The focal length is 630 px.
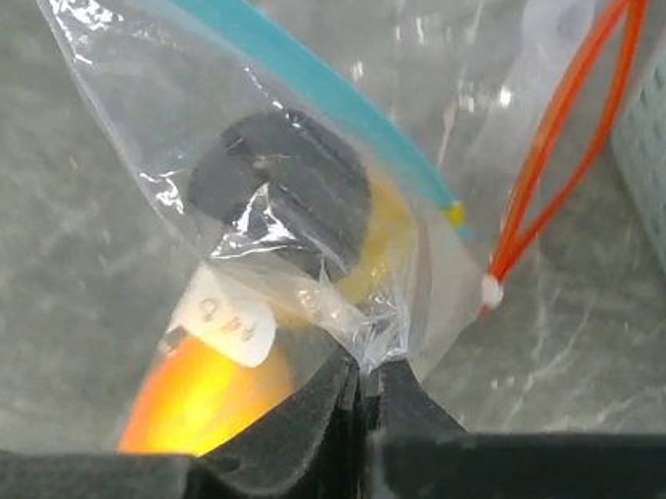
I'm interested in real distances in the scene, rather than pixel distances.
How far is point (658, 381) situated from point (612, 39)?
0.847ft

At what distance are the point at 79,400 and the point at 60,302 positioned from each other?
65mm

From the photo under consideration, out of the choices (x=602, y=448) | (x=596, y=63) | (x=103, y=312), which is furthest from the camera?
(x=596, y=63)

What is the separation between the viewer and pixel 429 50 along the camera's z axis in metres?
0.471

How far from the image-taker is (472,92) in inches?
18.03

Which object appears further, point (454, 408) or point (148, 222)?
point (148, 222)

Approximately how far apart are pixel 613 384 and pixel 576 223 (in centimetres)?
11.1

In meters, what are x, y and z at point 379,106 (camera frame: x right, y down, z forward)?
(0.034, -0.102, 0.457)

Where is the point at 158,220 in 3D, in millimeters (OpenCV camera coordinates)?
(-116, -19, 438)

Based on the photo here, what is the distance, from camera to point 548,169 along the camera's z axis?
0.436 metres

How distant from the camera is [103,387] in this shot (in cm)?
40.4

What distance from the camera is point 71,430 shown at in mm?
397

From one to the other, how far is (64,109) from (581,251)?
37.4 centimetres

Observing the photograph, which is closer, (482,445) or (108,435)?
(482,445)

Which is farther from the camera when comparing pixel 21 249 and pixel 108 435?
pixel 21 249

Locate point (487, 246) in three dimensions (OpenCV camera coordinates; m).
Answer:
(0.105, -0.002, 0.421)

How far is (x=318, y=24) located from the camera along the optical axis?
1.580ft

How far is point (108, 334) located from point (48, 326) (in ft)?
0.126

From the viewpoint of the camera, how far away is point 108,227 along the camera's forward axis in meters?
0.438

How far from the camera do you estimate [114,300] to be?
42.2 centimetres

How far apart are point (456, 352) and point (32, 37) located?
1.251 feet

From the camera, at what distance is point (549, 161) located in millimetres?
436

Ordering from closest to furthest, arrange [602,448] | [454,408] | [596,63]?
[602,448]
[454,408]
[596,63]
